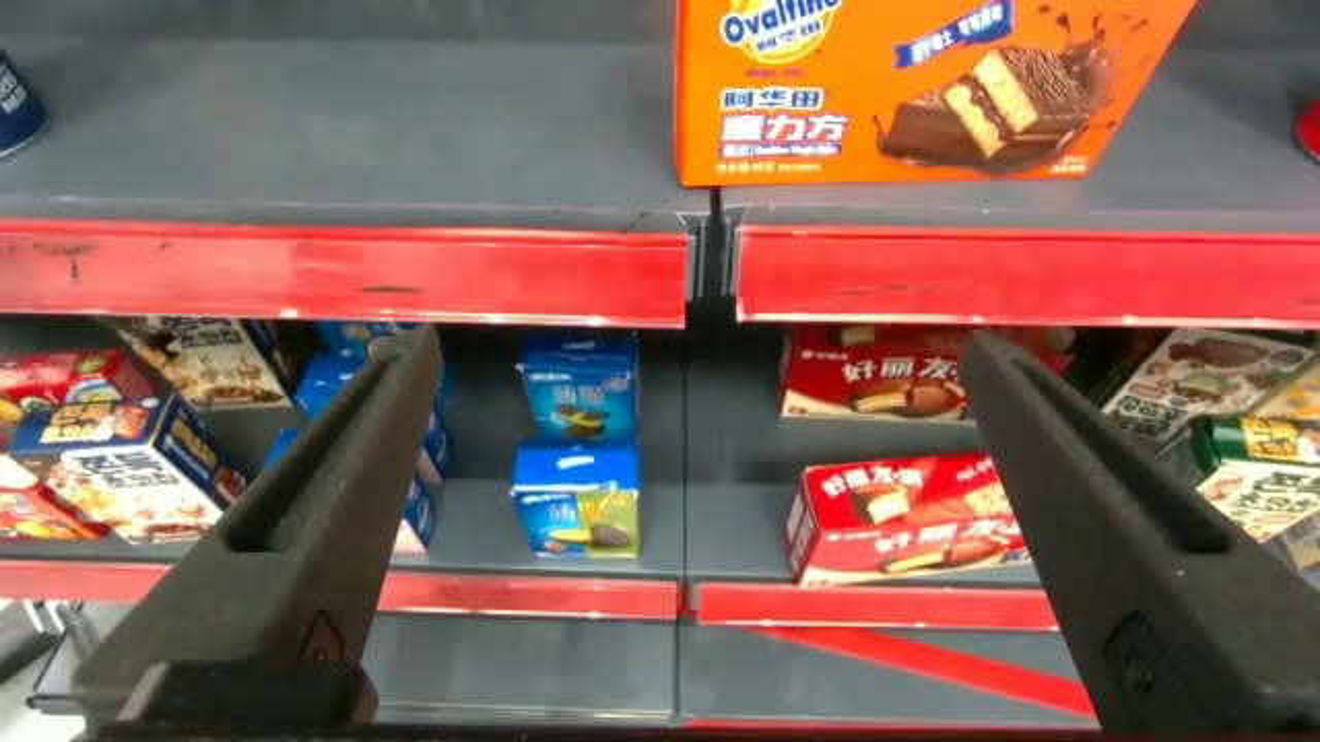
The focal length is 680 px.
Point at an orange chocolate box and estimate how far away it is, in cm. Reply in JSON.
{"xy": [931, 83], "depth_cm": 24.7}
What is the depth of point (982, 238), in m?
0.268
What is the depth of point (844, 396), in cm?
68.0
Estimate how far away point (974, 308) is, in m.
0.281
